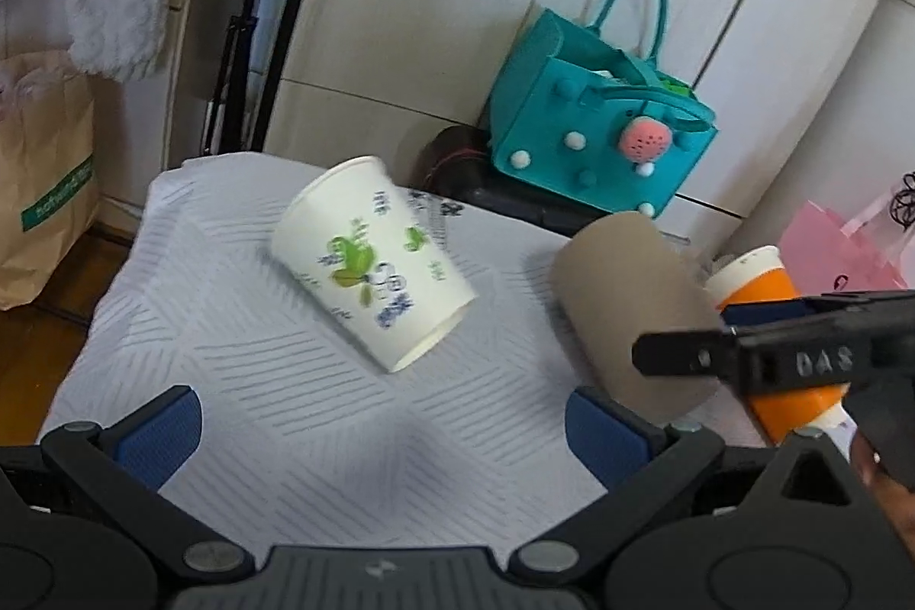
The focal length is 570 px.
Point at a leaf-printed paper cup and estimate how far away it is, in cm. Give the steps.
Pixel: (375, 265)
Endpoints: (324, 309), (419, 219)
Size in the image = √((419 − 324)² + (309 − 219)²) = 131 px
Real size ≈ 5.7 cm
Depth = focal length × real size ÷ size in the image = 570 × 5.7 ÷ 131 = 24.8 cm
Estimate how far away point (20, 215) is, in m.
0.713
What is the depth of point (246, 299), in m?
0.257
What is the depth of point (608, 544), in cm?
6.0
